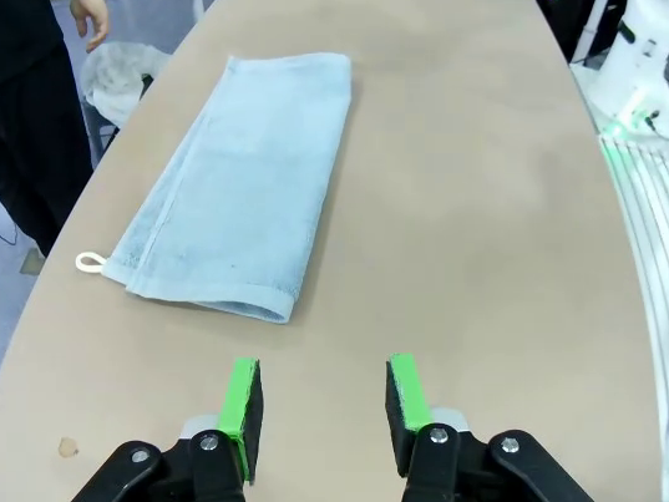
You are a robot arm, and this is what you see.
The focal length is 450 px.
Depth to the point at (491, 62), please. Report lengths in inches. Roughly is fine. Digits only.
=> 23
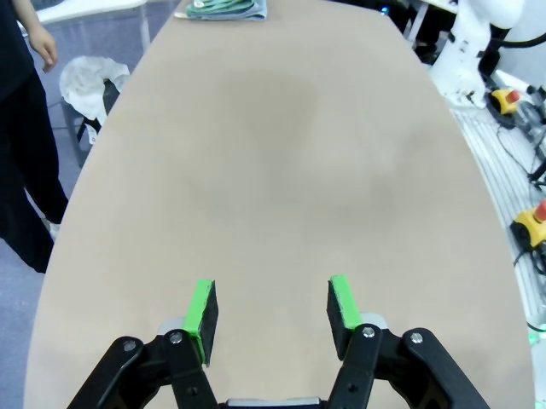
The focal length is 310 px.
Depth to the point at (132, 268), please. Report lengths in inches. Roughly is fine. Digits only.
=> 12
